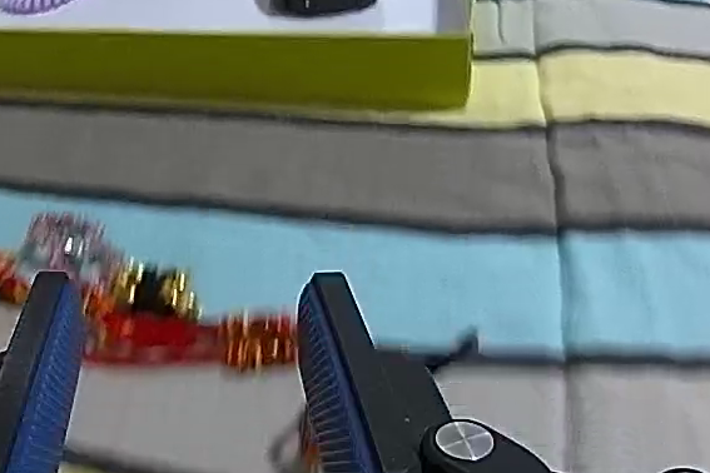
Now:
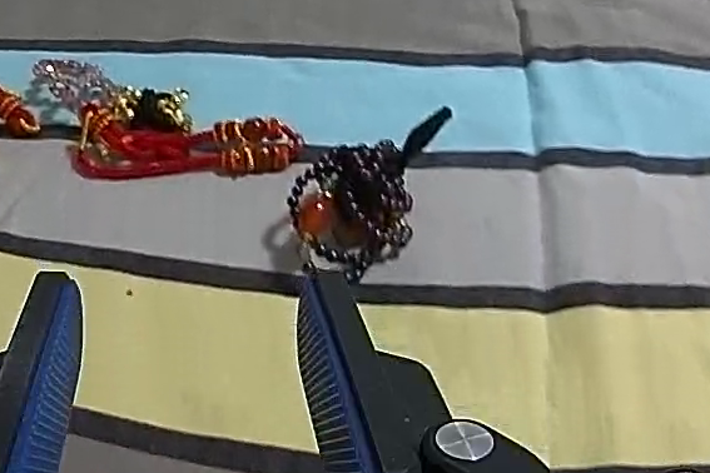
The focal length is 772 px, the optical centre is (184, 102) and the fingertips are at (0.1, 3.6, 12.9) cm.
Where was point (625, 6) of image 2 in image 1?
[668, 163]
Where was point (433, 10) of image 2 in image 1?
[462, 166]
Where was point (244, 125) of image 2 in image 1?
[253, 316]
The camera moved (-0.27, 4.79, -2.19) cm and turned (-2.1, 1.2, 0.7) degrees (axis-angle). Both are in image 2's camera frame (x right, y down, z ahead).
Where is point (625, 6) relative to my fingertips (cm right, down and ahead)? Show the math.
Same point in image 1: (668, 163)
Lens distortion: too large to triangulate
Estimated depth ≈ 26.6 cm
Right of the camera ≈ 17.3 cm
Down from the camera ≈ -3.8 cm
Offset = (right, down, depth) - fingertips = (17.3, -3.8, 26.6) - (0.1, 3.6, 12.9) = (17.2, -7.4, 13.7) cm
Between the fingers? no
